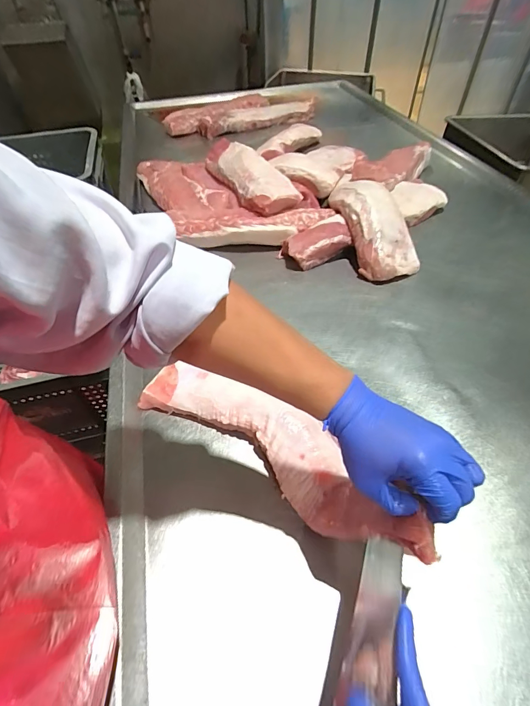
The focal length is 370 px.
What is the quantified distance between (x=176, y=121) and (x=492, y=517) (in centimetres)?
163.8

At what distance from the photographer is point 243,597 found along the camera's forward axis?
1.489 ft

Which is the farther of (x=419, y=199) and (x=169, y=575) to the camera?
(x=419, y=199)

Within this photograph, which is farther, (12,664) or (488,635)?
(488,635)

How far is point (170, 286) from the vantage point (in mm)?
290

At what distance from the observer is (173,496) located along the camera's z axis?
512 mm

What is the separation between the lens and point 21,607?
0.221 m

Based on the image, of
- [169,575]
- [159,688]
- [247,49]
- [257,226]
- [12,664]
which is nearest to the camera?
[12,664]

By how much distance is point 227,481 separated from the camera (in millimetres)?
523

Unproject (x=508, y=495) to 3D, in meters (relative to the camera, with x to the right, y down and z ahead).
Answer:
(0.335, 0.197, 0.505)

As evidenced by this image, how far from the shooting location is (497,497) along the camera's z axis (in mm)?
504

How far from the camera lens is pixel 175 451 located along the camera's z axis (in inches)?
21.90

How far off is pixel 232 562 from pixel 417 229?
0.930 metres

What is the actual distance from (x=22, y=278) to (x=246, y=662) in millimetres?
456

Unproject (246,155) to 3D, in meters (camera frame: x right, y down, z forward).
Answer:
(-0.053, -0.567, 1.055)

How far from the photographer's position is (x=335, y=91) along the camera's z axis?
191.8 cm

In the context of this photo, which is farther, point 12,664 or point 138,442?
point 138,442

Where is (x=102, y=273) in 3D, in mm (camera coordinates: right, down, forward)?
(-116, -57, 262)

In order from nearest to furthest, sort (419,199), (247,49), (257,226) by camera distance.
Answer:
(257,226)
(419,199)
(247,49)

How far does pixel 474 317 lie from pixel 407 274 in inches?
6.67

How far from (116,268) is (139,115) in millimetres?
1871

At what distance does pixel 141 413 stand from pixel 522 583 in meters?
0.569

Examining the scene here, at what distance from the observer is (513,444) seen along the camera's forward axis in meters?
0.557
